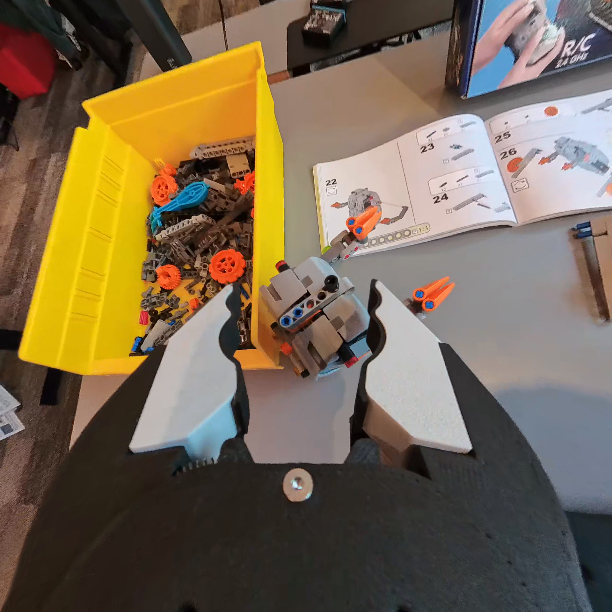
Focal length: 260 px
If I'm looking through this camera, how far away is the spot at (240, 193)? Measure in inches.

about 12in

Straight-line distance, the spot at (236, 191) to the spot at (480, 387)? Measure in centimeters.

about 31cm

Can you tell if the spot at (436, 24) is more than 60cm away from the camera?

no

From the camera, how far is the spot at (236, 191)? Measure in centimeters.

about 30cm

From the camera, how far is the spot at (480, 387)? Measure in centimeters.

about 7cm

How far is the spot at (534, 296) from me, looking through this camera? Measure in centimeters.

about 22cm

